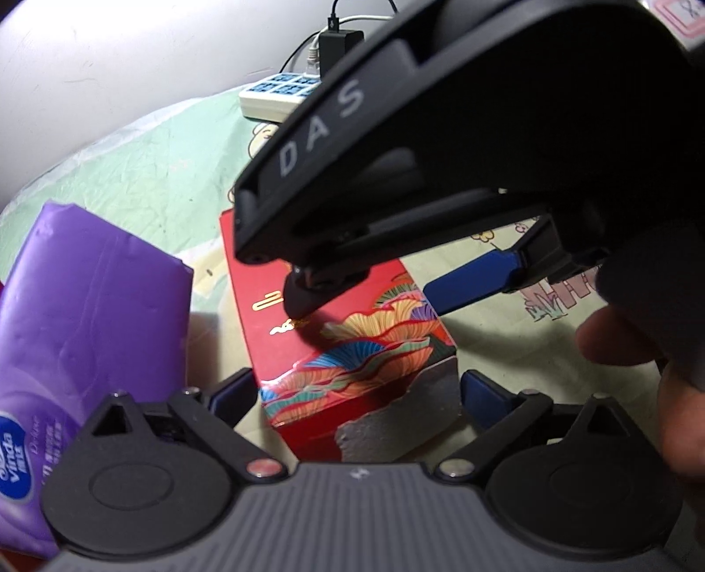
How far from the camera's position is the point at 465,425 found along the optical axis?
141mm

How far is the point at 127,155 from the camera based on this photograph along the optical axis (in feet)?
1.005

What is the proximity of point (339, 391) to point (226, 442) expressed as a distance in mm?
44

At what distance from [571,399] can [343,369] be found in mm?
130

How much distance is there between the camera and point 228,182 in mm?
256

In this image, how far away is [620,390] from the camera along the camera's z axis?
14.5 centimetres

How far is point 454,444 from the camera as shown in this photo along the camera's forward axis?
0.135 metres

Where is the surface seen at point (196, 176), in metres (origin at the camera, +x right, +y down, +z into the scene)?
(-0.156, -0.109, 0.264)

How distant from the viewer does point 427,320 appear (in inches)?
4.71

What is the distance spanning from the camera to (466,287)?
0.131m

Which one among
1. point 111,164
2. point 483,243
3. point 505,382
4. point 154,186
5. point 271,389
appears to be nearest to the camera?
point 271,389

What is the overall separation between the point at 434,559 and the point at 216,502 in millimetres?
38

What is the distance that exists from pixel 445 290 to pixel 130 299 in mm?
139

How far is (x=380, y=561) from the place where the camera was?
0.119ft

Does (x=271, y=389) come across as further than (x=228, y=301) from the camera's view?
No

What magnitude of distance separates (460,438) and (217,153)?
1.047 feet

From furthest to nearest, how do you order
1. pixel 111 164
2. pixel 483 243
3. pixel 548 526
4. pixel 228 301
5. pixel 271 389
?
1. pixel 111 164
2. pixel 483 243
3. pixel 228 301
4. pixel 271 389
5. pixel 548 526

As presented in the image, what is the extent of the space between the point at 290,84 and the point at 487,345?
1.126 ft

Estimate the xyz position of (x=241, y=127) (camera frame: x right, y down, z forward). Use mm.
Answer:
(-138, -185, 317)

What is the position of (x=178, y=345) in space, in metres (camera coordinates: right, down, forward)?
(-0.086, 0.025, 0.133)

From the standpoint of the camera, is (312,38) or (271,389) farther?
(312,38)

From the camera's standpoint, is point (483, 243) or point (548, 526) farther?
point (483, 243)

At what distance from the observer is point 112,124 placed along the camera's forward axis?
1.110 ft
